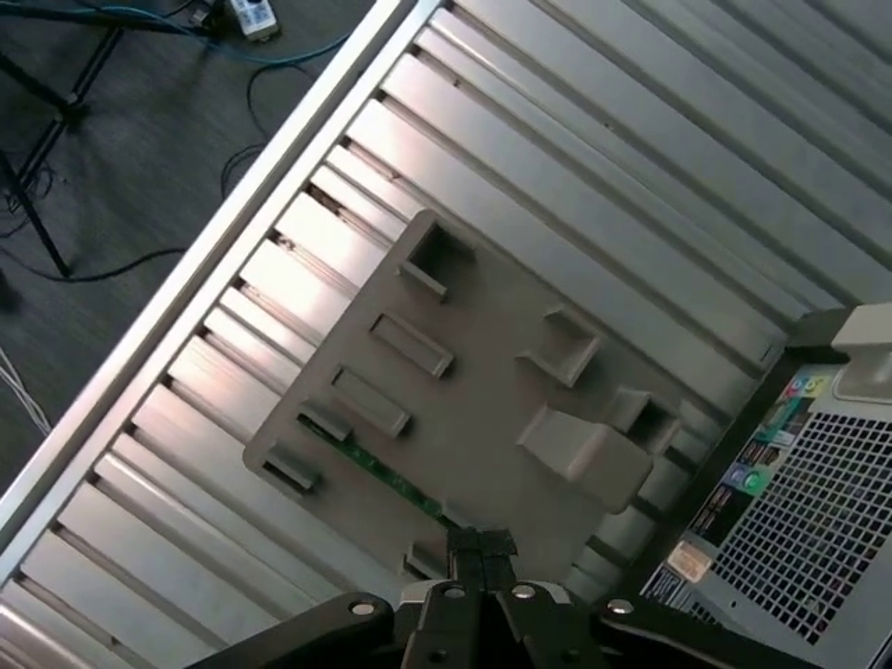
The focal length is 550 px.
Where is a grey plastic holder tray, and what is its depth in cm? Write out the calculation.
Position in the image: (453, 349)
Endpoints: (333, 329), (599, 521)
Size in the image = sqrt((599 - 333)**2 + (521 - 329)**2) = 328 px
Actual size ~ 21.6 cm
Depth = focal length * actual size / size in the image = 550 * 21.6 / 328 = 36.2 cm
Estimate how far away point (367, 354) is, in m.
0.359
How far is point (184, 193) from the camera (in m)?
1.210
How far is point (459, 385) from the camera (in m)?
0.362
